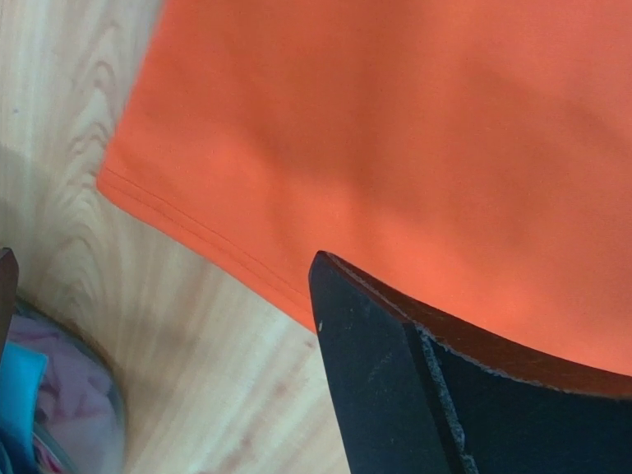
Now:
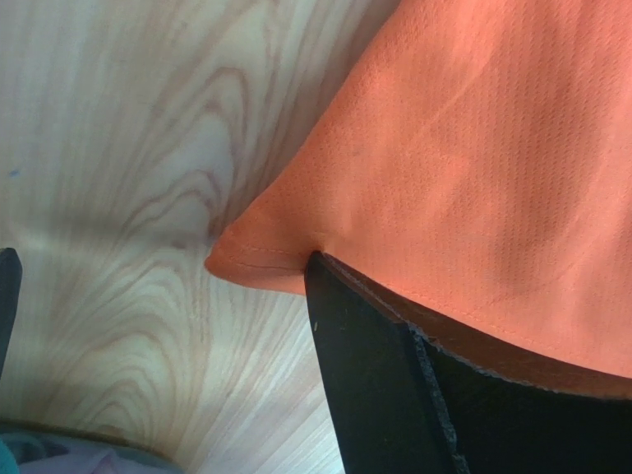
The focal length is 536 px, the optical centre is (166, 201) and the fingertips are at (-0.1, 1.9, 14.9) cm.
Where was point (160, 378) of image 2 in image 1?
[95, 282]
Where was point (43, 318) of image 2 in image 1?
[32, 213]
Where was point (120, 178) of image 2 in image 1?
[61, 123]
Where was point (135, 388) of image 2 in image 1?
[82, 287]
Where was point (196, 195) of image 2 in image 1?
[98, 139]
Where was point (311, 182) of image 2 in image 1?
[140, 134]
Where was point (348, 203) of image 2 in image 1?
[164, 153]
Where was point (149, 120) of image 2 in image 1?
[71, 88]
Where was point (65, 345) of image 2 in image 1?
[44, 237]
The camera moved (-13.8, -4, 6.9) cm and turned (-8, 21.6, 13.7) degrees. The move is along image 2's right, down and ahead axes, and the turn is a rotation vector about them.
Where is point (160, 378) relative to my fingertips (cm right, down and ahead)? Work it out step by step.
Match in image 1: (95, 282)
Lens distortion: small
Without the rotation = (95, 282) rotated by (8, -21.6, -13.7) degrees = (-112, 254)
Shift in x = -112 - 160 = -272 px
Pixels from centre = -112 - 166 = -278 px
Depth = (focal length * move right - pixels from centre * move ahead) / shift = (536 * (-13.8) - (-278) * 6.9) / (-272) = (-7396.8 - (-1918.2)) / (-272) = -5478.6 / (-272) = 20.1 cm
Right of the camera = (x - centre x) * depth / focal length = (160 - 166) * 20.1 / 536 = -0.2 cm
Down from the camera = (y - centre y) * depth / focal length = (378 - 201) * 20.1 / 536 = 6.6 cm
From the fingertips = (right, down, depth) - fingertips = (-0.2, 6.6, 20.1) - (-0.1, 1.9, 14.9) = (-0.1, 4.7, 5.2) cm
Is that point where the fingertips would close? no
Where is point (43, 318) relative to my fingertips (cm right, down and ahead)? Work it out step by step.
Match in image 1: (32, 213)
Lens distortion: small
Without the rotation = (32, 213) rotated by (8, -21.6, -13.7) degrees = (-218, 198)
Shift in x = -218 - 43 = -261 px
Pixels from centre = -218 - 166 = -384 px
Depth = (focal length * move right - pixels from centre * move ahead) / shift = (536 * (-13.8) - (-384) * 6.9) / (-261) = (-7396.8 - (-2649.6)) / (-261) = -4747.2 / (-261) = 18.2 cm
Right of the camera = (x - centre x) * depth / focal length = (43 - 166) * 18.2 / 536 = -4.2 cm
Down from the camera = (y - centre y) * depth / focal length = (318 - 201) * 18.2 / 536 = 4.0 cm
From the fingertips = (right, down, depth) - fingertips = (-4.2, 4.0, 18.2) - (-0.1, 1.9, 14.9) = (-4.1, 2.1, 3.3) cm
Is that point where the fingertips would close? no
